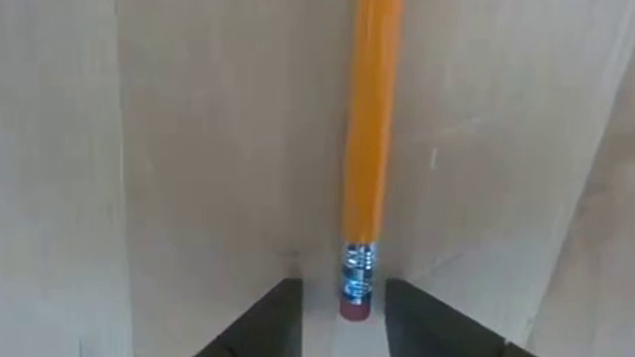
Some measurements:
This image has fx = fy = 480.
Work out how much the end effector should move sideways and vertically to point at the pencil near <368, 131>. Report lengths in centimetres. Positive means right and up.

(+0.2, +4.2)

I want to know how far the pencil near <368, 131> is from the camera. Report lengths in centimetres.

8.7

